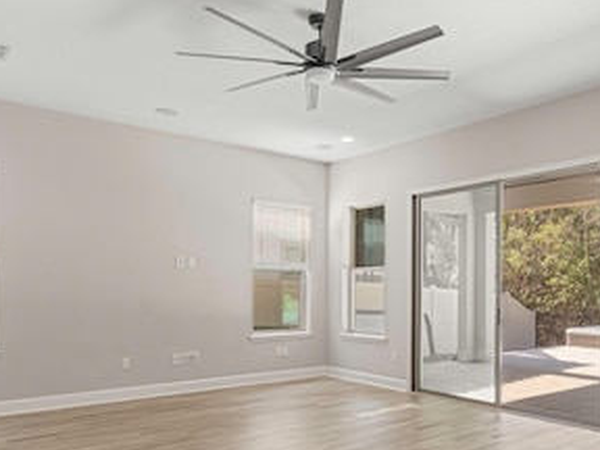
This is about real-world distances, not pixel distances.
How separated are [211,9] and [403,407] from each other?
3.88m

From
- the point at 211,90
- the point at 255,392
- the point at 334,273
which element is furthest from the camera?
the point at 334,273

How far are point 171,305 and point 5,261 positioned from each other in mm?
1615

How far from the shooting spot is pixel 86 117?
6.39 metres

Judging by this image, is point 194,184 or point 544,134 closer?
point 544,134

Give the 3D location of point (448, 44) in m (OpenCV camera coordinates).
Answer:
(1.11, -1.28, 4.04)

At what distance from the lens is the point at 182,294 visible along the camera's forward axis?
22.0ft

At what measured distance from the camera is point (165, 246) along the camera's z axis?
665cm

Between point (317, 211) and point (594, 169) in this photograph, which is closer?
point (594, 169)

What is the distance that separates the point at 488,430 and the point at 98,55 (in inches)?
169

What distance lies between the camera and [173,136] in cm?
686

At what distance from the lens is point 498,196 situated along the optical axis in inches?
213

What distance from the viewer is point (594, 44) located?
3797 mm

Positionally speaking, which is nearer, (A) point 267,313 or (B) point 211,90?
(B) point 211,90

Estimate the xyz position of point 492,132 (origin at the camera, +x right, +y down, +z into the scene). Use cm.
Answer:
(201, -94, 554)

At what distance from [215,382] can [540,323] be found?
12.8ft

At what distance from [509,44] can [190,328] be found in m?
4.64

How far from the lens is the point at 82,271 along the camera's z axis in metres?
6.17

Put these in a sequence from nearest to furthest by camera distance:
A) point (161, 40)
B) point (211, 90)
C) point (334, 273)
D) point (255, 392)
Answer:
point (161, 40)
point (211, 90)
point (255, 392)
point (334, 273)

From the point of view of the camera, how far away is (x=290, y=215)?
764cm

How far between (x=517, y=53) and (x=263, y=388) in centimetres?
468

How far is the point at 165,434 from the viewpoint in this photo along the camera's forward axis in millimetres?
4654

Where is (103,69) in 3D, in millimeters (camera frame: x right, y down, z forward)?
(-1501, -1194, 5059)
